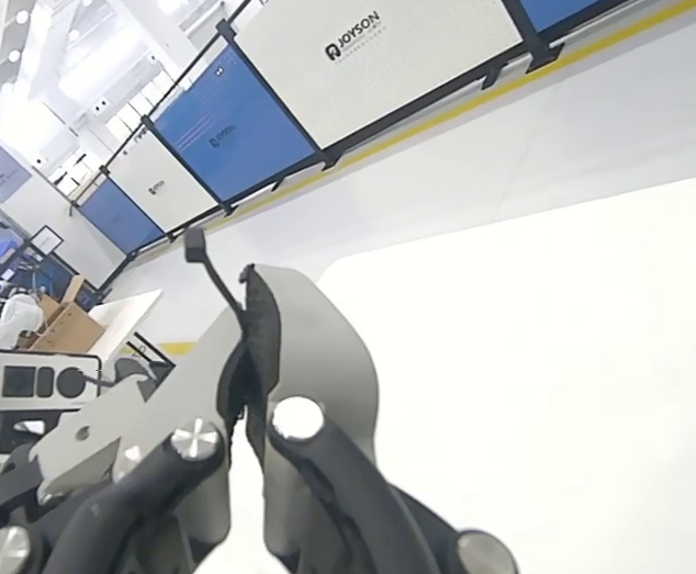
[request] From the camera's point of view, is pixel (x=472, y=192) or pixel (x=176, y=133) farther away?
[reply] I'd go with pixel (x=176, y=133).
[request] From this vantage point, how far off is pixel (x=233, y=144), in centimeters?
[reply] The depth is 355 centimetres.
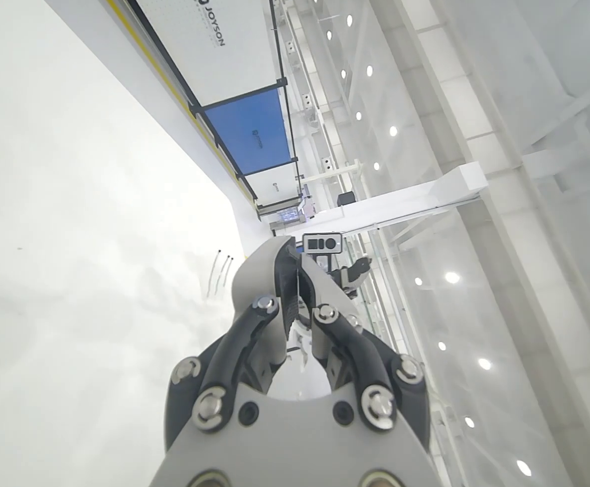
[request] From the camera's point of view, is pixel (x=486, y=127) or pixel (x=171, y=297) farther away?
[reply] I'd go with pixel (x=486, y=127).
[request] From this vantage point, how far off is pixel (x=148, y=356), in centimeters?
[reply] The depth is 26 centimetres.
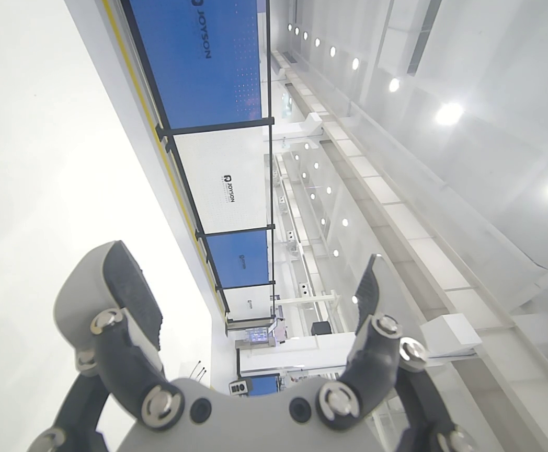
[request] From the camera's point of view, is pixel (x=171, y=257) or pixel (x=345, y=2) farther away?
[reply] I'd go with pixel (x=345, y=2).
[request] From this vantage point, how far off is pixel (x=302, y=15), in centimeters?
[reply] The depth is 681 centimetres.
